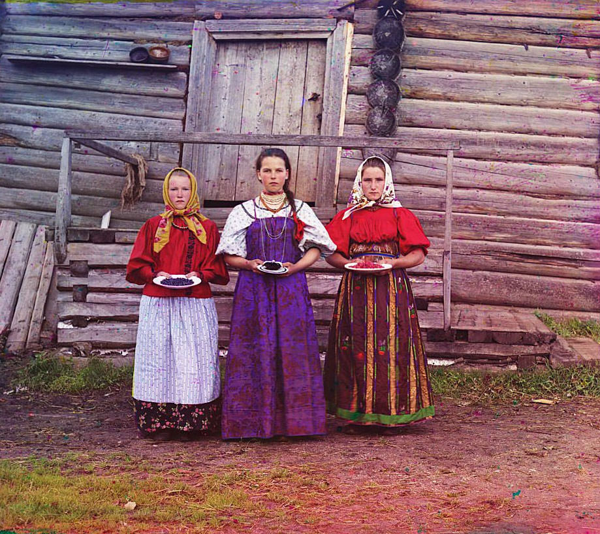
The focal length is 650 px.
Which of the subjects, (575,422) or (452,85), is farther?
(452,85)

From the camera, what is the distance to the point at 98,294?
5.82m

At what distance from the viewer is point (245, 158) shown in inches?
279

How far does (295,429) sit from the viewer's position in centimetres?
402

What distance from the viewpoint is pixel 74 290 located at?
5.81m

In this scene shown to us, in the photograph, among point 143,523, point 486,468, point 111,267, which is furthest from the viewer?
point 111,267

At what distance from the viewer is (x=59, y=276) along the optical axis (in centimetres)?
581

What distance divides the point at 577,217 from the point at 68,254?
5.03 m

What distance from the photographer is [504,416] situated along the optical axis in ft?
15.5

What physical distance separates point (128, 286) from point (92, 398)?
1016 mm

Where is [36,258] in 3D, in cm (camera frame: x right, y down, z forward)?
(-290, -9, 713)

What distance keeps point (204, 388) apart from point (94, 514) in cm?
137

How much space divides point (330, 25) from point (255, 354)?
419 centimetres

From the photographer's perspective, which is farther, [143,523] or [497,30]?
[497,30]

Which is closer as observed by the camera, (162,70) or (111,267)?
(111,267)

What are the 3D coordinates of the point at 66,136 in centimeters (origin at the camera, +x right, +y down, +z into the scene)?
(-204, -114, 565)

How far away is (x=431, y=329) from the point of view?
18.2ft

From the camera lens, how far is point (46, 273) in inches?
279

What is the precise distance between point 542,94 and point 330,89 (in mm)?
2203

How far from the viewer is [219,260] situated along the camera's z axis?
427 cm

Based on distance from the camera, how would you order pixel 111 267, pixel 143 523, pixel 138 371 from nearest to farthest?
pixel 143 523, pixel 138 371, pixel 111 267

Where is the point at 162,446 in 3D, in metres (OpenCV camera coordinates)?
(-0.84, 1.11, 3.98)

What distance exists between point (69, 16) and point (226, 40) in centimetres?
191
